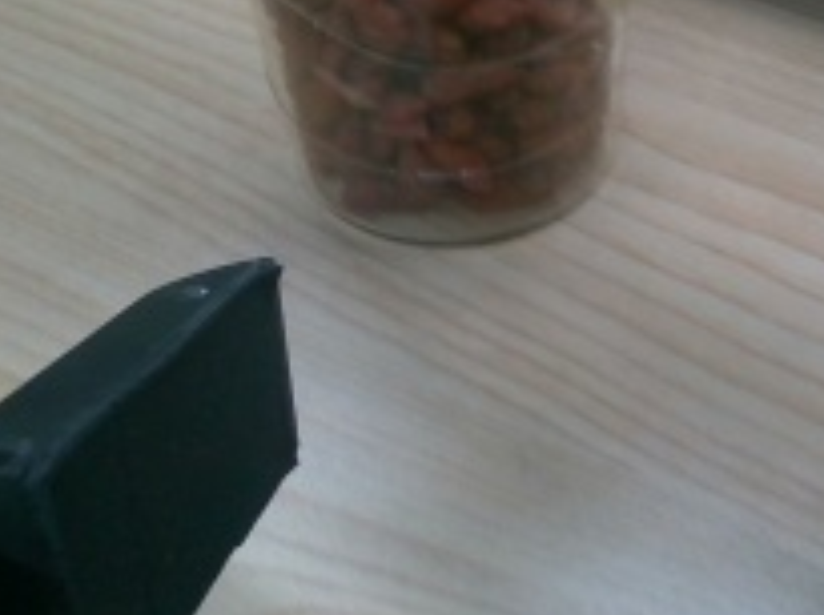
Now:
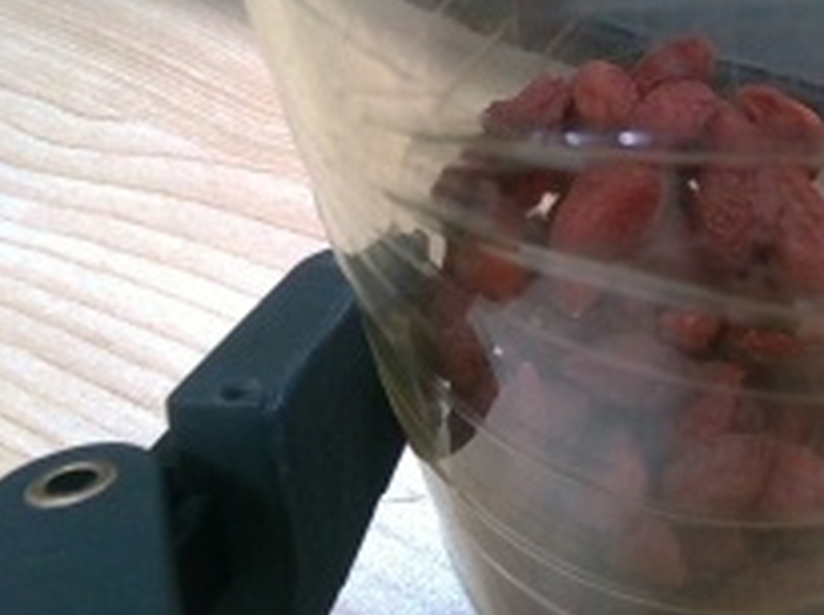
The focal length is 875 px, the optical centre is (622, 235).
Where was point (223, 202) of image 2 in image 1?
out of view
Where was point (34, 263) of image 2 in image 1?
out of view
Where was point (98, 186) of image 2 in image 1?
out of view
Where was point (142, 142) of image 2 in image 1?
out of view
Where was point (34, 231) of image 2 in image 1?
out of view
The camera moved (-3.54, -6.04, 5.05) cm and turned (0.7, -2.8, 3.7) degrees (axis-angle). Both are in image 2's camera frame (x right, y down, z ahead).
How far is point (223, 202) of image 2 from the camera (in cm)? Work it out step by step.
Same point in image 1: out of view, so can't triangulate
Estimated depth ≈ 17.9 cm
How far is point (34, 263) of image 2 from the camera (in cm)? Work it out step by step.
Same point in image 1: out of view, so can't triangulate
Estimated depth ≈ 16.8 cm
